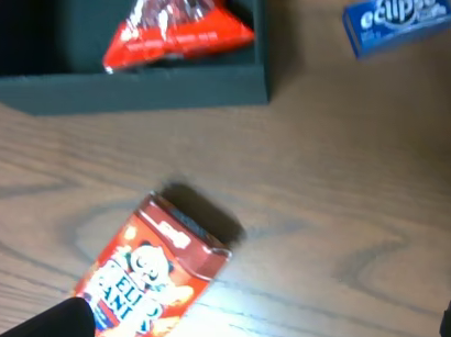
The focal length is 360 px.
In photo terms, if a rope tied to the blue packet located at x=385, y=22 is pulled leftwards, does the blue packet located at x=385, y=22 move away from the centre or toward the centre?

toward the centre

To tap the blue packet located at x=385, y=22 on the edge farthest from the gripper, which edge should the gripper aim for, right or left as seen by the camera?

right

